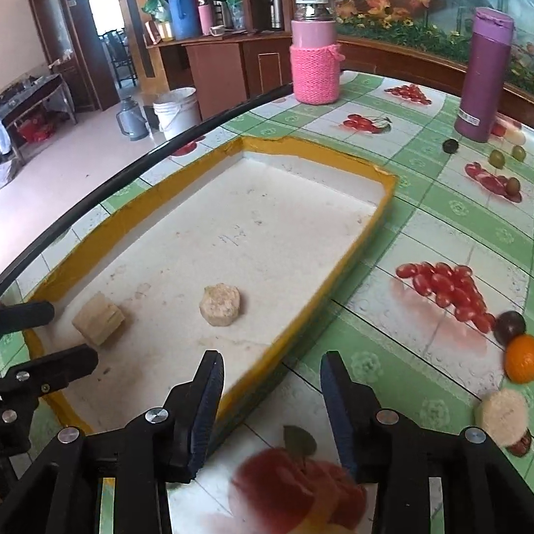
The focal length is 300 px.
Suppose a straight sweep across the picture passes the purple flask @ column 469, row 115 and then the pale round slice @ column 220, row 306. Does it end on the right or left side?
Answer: Left
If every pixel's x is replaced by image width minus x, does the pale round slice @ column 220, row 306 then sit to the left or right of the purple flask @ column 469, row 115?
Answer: Right
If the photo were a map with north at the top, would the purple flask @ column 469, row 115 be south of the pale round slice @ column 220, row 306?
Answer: No
